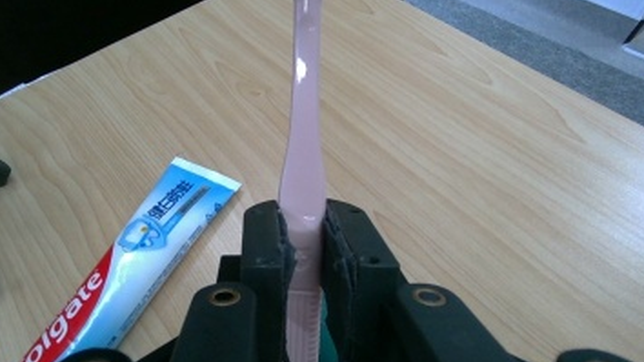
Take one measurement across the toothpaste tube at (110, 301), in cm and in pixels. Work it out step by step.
Physical span ≈ 3.8 cm
Opposite edges: (84, 282), (135, 320)
Span in pixels = √((135 - 84)² + (320 - 282)²) = 64 px
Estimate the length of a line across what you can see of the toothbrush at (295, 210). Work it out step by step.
Physical span ≈ 1.1 cm
Opposite edges: (280, 210), (324, 211)
Span in pixels = √((324 - 280)² + (211 - 210)²) = 44 px
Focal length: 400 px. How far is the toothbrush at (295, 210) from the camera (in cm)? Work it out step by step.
Distance from the camera = focal length × physical span / span in pixels = 400 × 1.1 / 44 = 10.0 cm
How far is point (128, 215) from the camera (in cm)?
29.8
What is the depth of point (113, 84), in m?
0.380
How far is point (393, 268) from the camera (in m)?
0.074
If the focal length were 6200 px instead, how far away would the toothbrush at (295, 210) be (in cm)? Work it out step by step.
Distance from the camera = focal length × physical span / span in pixels = 6200 × 1.1 / 44 = 155.0 cm
